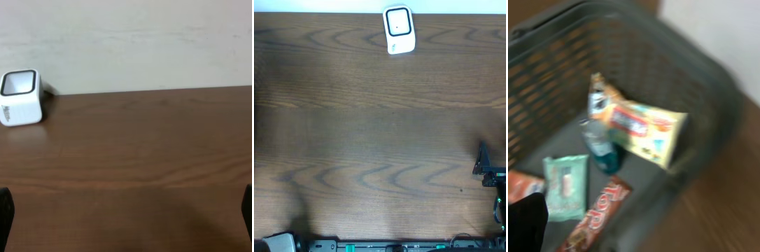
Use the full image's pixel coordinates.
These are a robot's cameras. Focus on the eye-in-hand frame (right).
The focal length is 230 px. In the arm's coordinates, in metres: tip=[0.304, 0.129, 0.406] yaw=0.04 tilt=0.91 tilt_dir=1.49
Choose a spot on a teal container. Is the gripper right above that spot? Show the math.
Teal container: pixel (601, 152)
Going straight down, the gripper lands at: (632, 223)
Error right in the image ≈ -0.049 m
Error up in the image ≈ 0.116 m
Image right, in the arm's axes = (cos(yaw), sin(yaw)) = (cos(0.04), sin(0.04)) = (0.999, 0.040)
Image up, in the arm's axes = (-sin(yaw), cos(yaw)) = (-0.040, 0.999)
Move = error right · image right + error up · image up = -0.049 · (0.999, 0.040) + 0.116 · (-0.040, 0.999) = (-0.054, 0.114) m
Target = tip + move = (0.304, 0.129) + (-0.054, 0.114) = (0.250, 0.243) m
Length of the move = √((-0.054)² + 0.114²) = 0.126 m
Lined up (within 0.02 m)? 0.126 ≥ 0.02, so no
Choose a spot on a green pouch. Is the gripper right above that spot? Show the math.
Green pouch: pixel (565, 185)
Going straight down, the gripper lands at: (632, 223)
Error right in the image ≈ -0.118 m
Error up in the image ≈ 0.073 m
Image right, in the arm's axes = (cos(yaw), sin(yaw)) = (cos(0.04), sin(0.04)) = (0.999, 0.040)
Image up, in the arm's axes = (-sin(yaw), cos(yaw)) = (-0.040, 0.999)
Move = error right · image right + error up · image up = -0.118 · (0.999, 0.040) + 0.073 · (-0.040, 0.999) = (-0.121, 0.068) m
Target = tip + move = (0.304, 0.129) + (-0.121, 0.068) = (0.183, 0.197) m
Length of the move = √((-0.121)² + 0.068²) = 0.139 m
Lined up (within 0.02 m)? 0.139 ≥ 0.02, so no
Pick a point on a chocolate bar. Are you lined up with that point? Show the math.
Chocolate bar: pixel (597, 214)
Going straight down, the gripper lands at: (632, 223)
Error right in the image ≈ -0.054 m
Error up in the image ≈ 0.023 m
Image right, in the arm's axes = (cos(yaw), sin(yaw)) = (cos(0.04), sin(0.04)) = (0.999, 0.040)
Image up, in the arm's axes = (-sin(yaw), cos(yaw)) = (-0.040, 0.999)
Move = error right · image right + error up · image up = -0.054 · (0.999, 0.040) + 0.023 · (-0.040, 0.999) = (-0.055, 0.021) m
Target = tip + move = (0.304, 0.129) + (-0.055, 0.021) = (0.249, 0.150) m
Length of the move = √((-0.055)² + 0.021²) = 0.059 m
Lined up (within 0.02 m)? 0.059 ≥ 0.02, so no
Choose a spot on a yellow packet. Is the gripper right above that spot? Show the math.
Yellow packet: pixel (643, 133)
Going straight down, the gripper lands at: (632, 223)
Error right in the image ≈ 0.024 m
Error up in the image ≈ 0.175 m
Image right, in the arm's axes = (cos(yaw), sin(yaw)) = (cos(0.04), sin(0.04)) = (0.999, 0.040)
Image up, in the arm's axes = (-sin(yaw), cos(yaw)) = (-0.040, 0.999)
Move = error right · image right + error up · image up = 0.024 · (0.999, 0.040) + 0.175 · (-0.040, 0.999) = (0.017, 0.176) m
Target = tip + move = (0.304, 0.129) + (0.017, 0.176) = (0.321, 0.305) m
Length of the move = √(0.017² + 0.176²) = 0.177 m
Lined up (within 0.02 m)? 0.177 ≥ 0.02, so no
